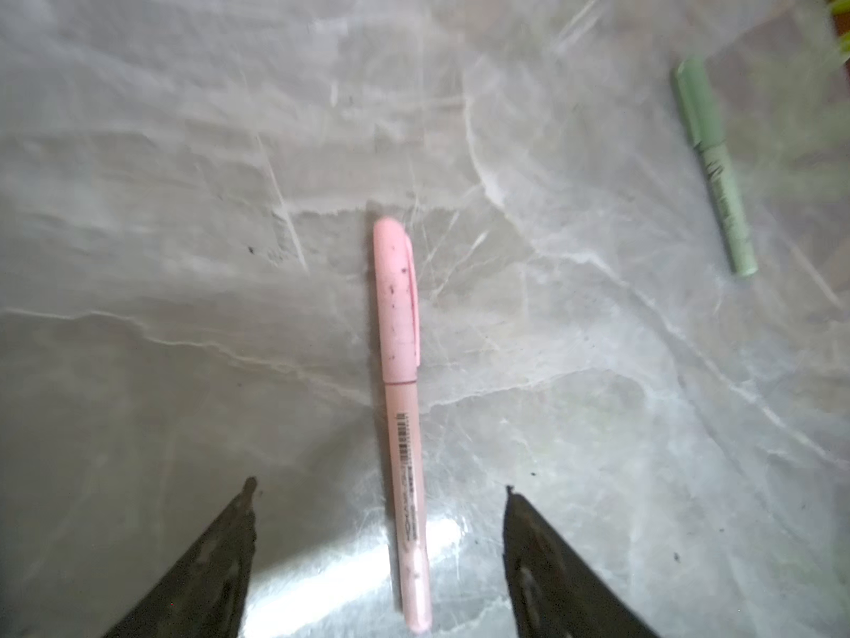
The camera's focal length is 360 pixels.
| TCP lateral offset to the pale green pen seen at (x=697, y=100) | 8 in to the right. |
| fingertips to the pink pen cap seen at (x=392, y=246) | 0 in to the right; 2 in up; 3 in forward. |
| wrist cam up-down from the tool axis to the pale green pen | 4 in up. |
| approach-axis distance from the fingertips to the pale green pen | 8 in. |
